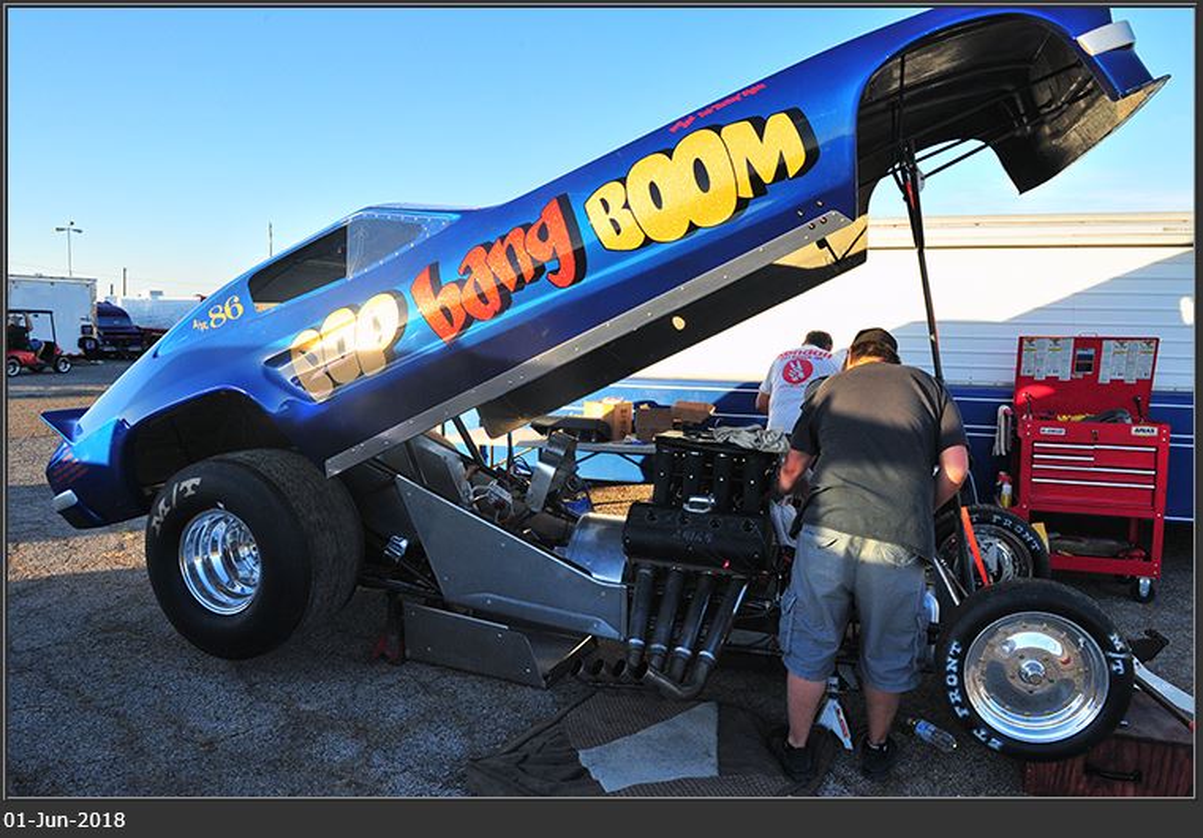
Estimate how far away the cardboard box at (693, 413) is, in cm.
690.6
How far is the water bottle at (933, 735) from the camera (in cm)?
312.1
